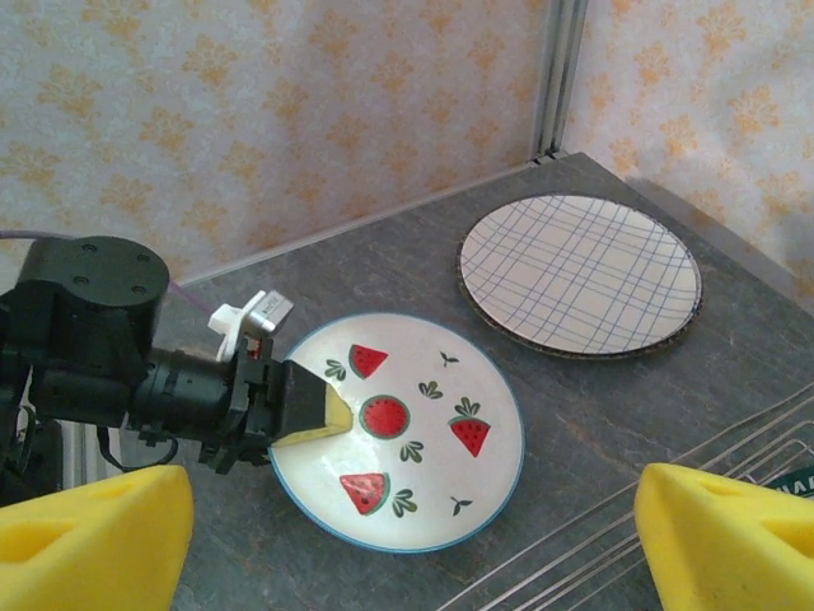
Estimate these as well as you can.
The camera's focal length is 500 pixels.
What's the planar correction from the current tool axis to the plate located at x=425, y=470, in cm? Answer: Right: 1.0 cm; down: 20.6 cm.
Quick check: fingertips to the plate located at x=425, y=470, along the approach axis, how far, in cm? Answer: Around 21.3 cm.
